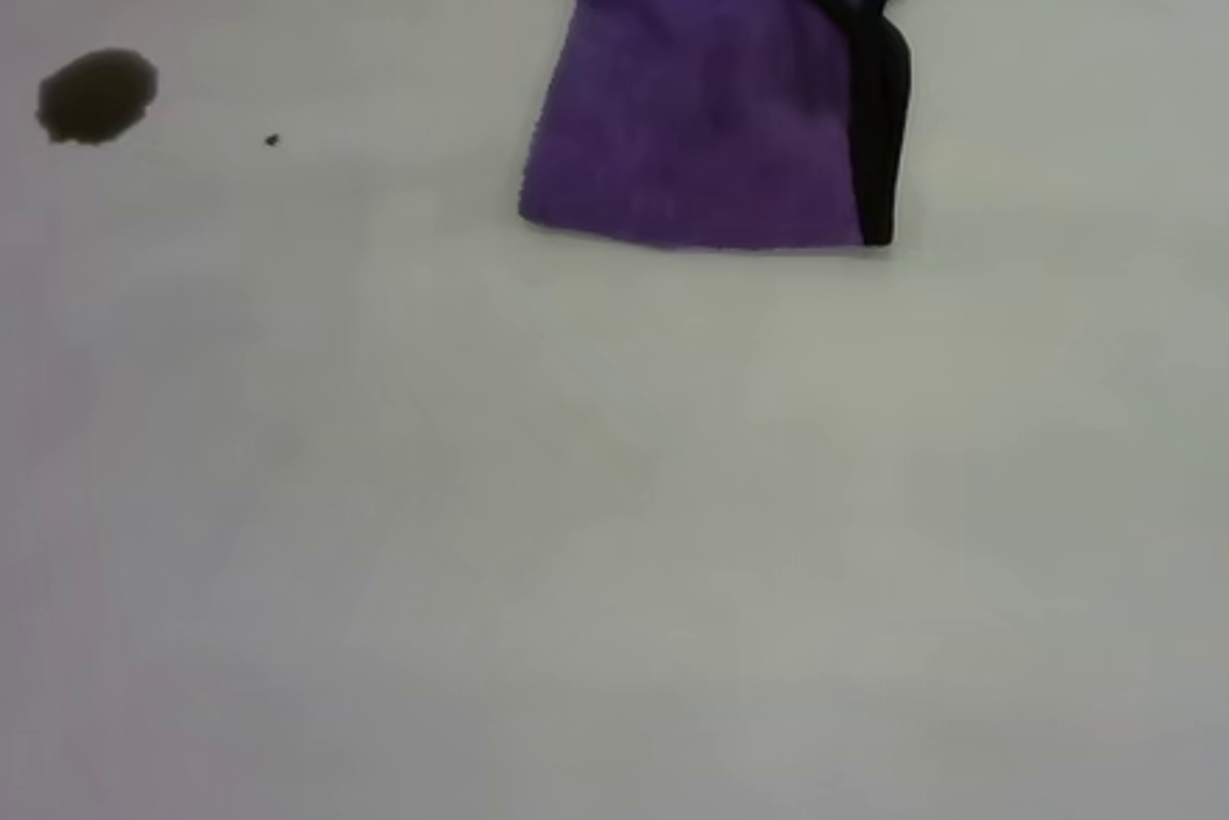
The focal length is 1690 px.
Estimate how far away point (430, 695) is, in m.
0.47
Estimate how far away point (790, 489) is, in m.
0.50
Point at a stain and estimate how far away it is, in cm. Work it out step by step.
Location: (98, 93)
Edge pixels: (40, 97), (154, 97)
Size in the image = 154 − 40 = 114 px
True size ≈ 3.8 cm
Distance from the camera = focal length × true size / size in the image = 1690 × 3.8 / 114 = 56.3 cm
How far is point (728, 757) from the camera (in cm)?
45.7
